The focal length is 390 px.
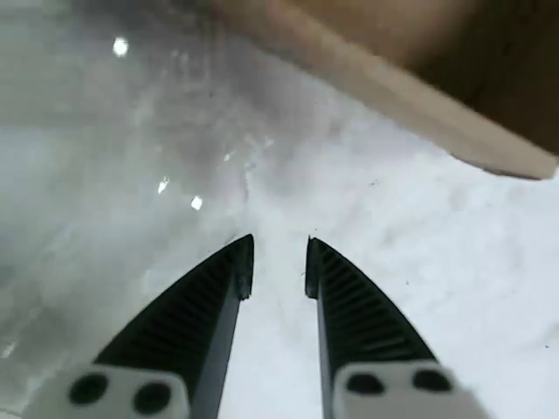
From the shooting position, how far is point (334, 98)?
5.43 inches

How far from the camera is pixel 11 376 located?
16.2 cm

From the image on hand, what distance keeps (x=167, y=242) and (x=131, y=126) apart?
0.044m

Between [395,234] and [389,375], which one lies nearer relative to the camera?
[389,375]

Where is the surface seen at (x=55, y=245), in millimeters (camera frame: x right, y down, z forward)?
(-87, 13, 148)

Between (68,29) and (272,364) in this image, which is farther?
(272,364)

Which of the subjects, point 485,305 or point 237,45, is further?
point 485,305

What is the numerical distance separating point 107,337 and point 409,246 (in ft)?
0.413

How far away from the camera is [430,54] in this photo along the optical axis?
0.133 metres

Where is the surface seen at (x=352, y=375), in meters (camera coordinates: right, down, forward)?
(0.013, 0.032, 0.077)

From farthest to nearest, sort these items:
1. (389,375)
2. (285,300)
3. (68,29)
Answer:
(285,300), (68,29), (389,375)

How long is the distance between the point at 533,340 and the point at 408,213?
0.082m

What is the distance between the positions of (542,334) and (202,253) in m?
0.148

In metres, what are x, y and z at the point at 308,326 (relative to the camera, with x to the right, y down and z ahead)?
(0.009, 0.048, 0.163)

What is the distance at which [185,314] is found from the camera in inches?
3.93

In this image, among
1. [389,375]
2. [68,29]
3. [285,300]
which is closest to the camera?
[389,375]

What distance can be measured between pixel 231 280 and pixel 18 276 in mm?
92

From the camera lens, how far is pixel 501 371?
0.173 m

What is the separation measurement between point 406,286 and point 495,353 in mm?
52

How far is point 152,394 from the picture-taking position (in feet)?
0.236

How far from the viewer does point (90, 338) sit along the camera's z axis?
159mm

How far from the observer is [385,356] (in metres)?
0.086

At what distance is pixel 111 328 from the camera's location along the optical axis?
15.8cm
